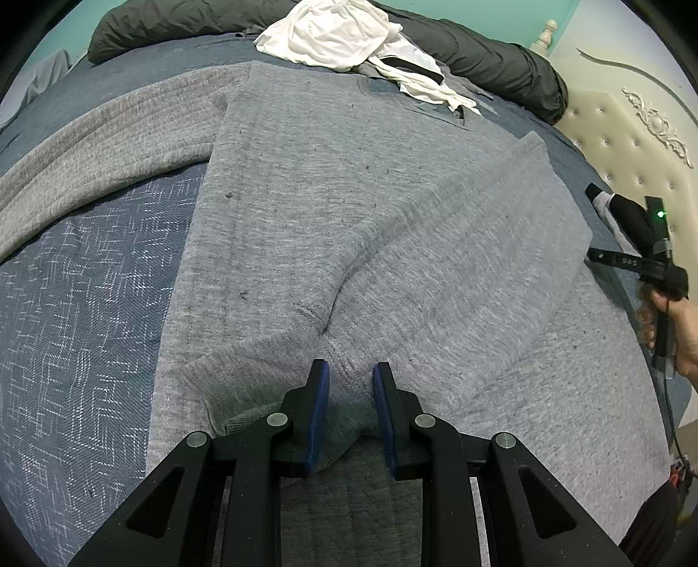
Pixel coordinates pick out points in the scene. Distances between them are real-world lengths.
Prompt: Report the point-to-point distance between the point at column 237, row 251 and the point at column 378, row 509.
Response: 13.1 cm.

Prompt: which one is more distant the point at column 496, row 261 or the point at column 231, row 418
Response: The point at column 496, row 261.

Prompt: Where along the depth axis is the point at column 463, row 319, counting from the camera?
Response: 13.8 cm.

